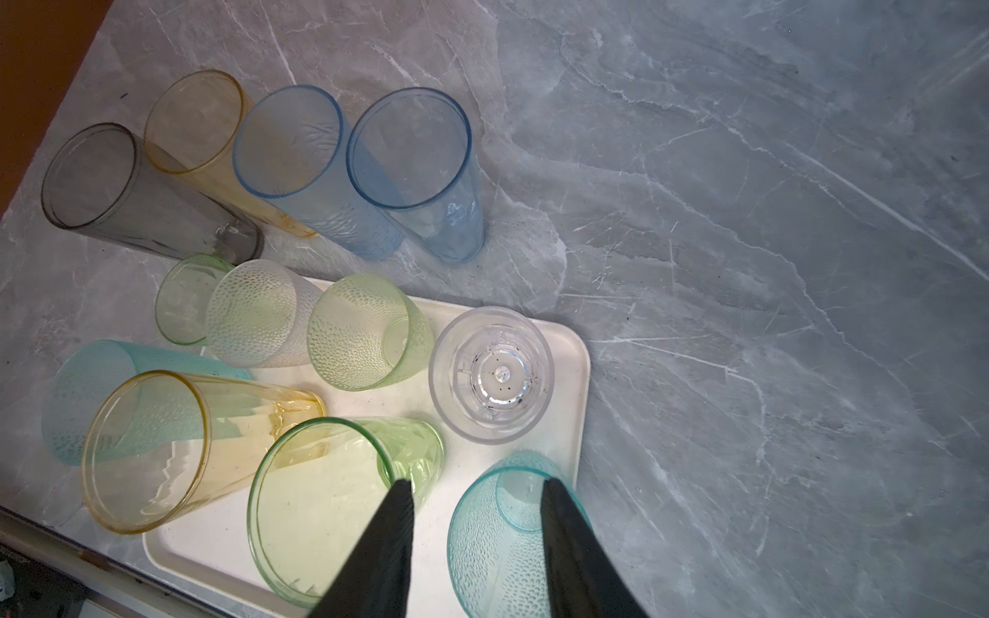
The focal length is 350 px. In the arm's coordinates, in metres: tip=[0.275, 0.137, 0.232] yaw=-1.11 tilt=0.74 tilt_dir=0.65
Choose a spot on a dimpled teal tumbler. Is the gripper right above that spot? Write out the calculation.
Dimpled teal tumbler: at (496, 563)
Where the gripper would land: (514, 439)
Error right in the picture: about -0.010 m
Error up in the picture: about -0.055 m
Picture right, in the arm's axes = (cos(yaw), sin(yaw)) = (cos(-1.11), sin(-1.11)) = (0.445, -0.896)
Picture up, in the arm's axes = (-sin(yaw), cos(yaw)) = (0.896, 0.445)
Move = error right * picture right + error up * picture up = -0.010 * (0.445, -0.896) + (-0.055) * (0.896, 0.445) = (-0.054, -0.016) m
New position = tip + move = (0.275, 0.137) + (-0.054, -0.016) = (0.221, 0.121) m
Distance to move = sqrt((-0.054)^2 + (-0.016)^2) = 0.056 m
Lined up (within 0.02 m)? 0.056 >= 0.02, so no
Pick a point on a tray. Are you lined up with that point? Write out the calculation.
Tray: at (201, 548)
Where the gripper would land: (514, 439)
Error right in the picture: about -0.300 m
Error up in the picture: about -0.103 m
Picture right, in the arm's axes = (cos(yaw), sin(yaw)) = (cos(-1.11), sin(-1.11)) = (0.445, -0.896)
Picture up, in the arm's axes = (-sin(yaw), cos(yaw)) = (0.896, 0.445)
Move = error right * picture right + error up * picture up = -0.300 * (0.445, -0.896) + (-0.103) * (0.896, 0.445) = (-0.226, 0.223) m
New position = tip + move = (0.275, 0.137) + (-0.226, 0.223) = (0.049, 0.360) m
Distance to move = sqrt((-0.226)^2 + 0.223^2) = 0.317 m
Lined up (within 0.02 m)? 0.317 >= 0.02, so no
